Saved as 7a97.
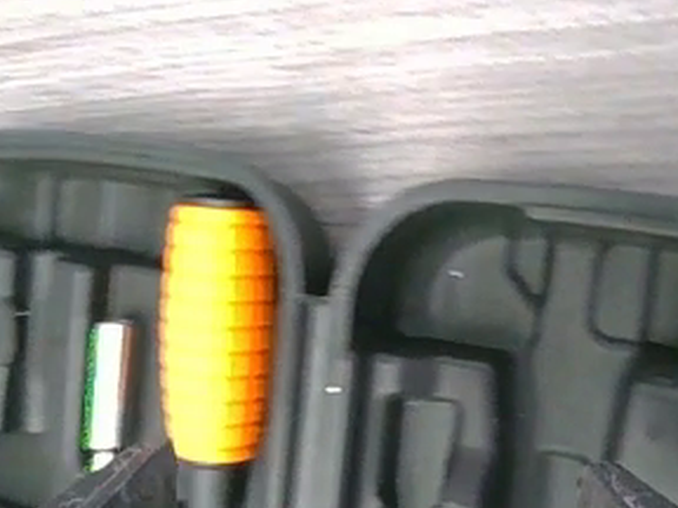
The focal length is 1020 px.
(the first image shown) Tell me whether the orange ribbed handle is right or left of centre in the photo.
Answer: left
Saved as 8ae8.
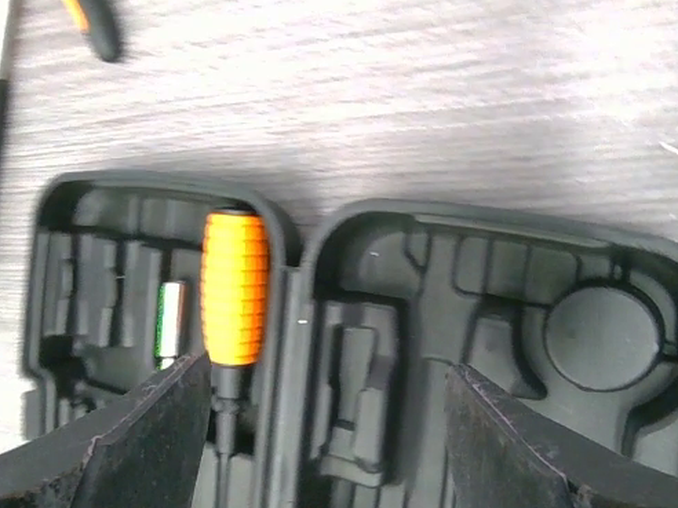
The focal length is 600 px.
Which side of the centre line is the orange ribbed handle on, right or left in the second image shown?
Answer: left
